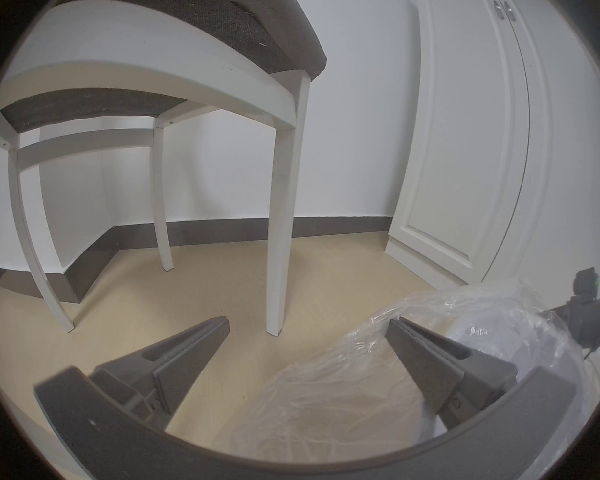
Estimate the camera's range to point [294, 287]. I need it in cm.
44.8 cm.
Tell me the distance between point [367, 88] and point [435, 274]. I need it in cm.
78.8 cm.
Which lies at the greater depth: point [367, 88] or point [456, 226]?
Point [367, 88].
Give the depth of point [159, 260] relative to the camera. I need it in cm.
45.1 cm.
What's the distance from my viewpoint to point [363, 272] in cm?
54.8 cm.
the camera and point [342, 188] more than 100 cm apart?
No.
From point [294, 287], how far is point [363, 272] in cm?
25.1 cm.
